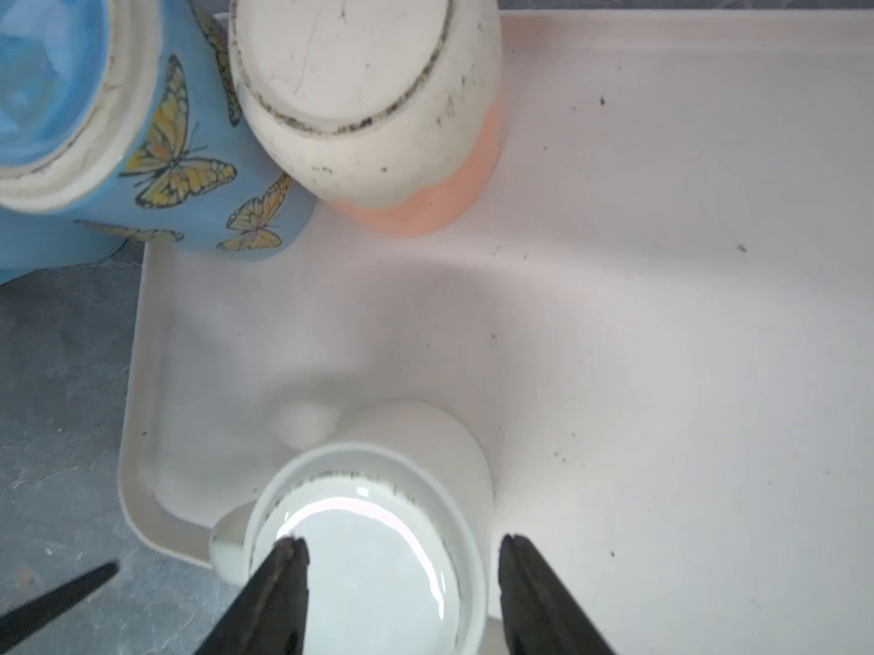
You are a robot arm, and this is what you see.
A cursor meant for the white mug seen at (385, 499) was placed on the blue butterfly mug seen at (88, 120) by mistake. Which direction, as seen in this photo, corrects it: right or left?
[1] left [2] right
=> 2
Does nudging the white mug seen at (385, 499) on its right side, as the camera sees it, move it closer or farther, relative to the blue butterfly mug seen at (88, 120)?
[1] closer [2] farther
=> 1
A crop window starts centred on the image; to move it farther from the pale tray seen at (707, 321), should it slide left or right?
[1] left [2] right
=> 1
